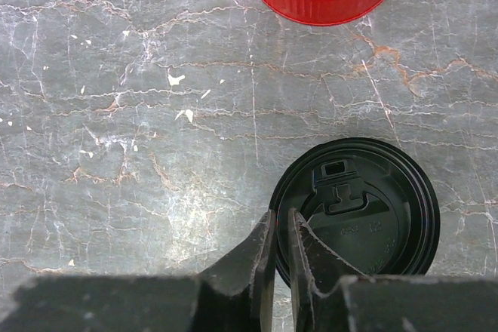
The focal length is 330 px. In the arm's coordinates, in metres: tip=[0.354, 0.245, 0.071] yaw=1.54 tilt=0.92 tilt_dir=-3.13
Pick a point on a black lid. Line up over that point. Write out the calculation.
Black lid: at (356, 186)
Where the gripper would land: (284, 215)
Gap right in the picture ~ 0.039 m
Gap up in the picture ~ 0.014 m
Picture right, in the arm's axes = (cos(yaw), sin(yaw)) = (cos(1.54), sin(1.54)) = (0.031, 1.000)
Picture up, in the arm's axes = (-sin(yaw), cos(yaw)) = (-1.000, 0.031)
Move = gap right * picture right + gap up * picture up = 0.039 * (0.031, 1.000) + 0.014 * (-1.000, 0.031) = (-0.013, 0.039) m
Target = tip + move = (0.354, 0.245) + (-0.013, 0.039) = (0.341, 0.284) m
Length of the move = sqrt((-0.013)**2 + 0.039**2) = 0.041 m
Lined up before moving (within 0.02 m)? 0.041 >= 0.02, so no
